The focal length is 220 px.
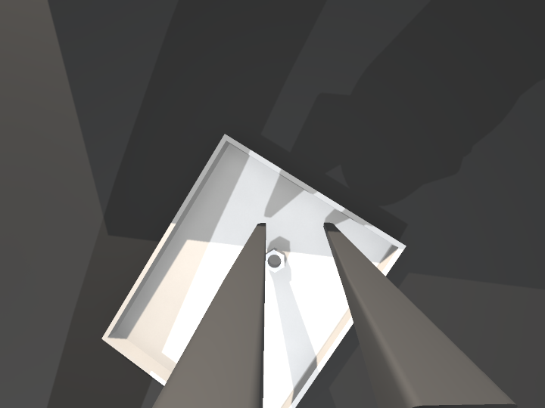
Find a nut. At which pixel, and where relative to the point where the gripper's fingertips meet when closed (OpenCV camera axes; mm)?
(275, 266), offset (-13, 27, 2)

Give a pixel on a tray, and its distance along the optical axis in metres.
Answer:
(211,251), 0.149 metres

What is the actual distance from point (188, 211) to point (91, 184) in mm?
79

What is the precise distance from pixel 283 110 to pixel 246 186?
0.057 metres

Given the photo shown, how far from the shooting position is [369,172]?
5.54 inches

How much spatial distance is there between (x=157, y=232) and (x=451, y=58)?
226mm

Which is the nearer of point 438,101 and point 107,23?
point 438,101

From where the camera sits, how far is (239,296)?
8.6 centimetres

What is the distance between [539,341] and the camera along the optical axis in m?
0.132

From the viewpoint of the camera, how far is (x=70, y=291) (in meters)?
0.164

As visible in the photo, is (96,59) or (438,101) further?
(96,59)

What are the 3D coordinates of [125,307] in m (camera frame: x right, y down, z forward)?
(-0.101, 0.071, 0.148)

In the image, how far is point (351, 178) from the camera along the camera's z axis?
14.2cm

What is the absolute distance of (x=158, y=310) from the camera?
0.503ft

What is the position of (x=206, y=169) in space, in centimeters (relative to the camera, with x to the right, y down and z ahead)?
(-4.3, -2.2, 14.1)

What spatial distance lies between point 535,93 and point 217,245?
0.720 feet

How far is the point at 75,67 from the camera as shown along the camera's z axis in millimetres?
161

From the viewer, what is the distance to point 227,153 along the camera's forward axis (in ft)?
0.483

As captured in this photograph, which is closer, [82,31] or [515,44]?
[515,44]
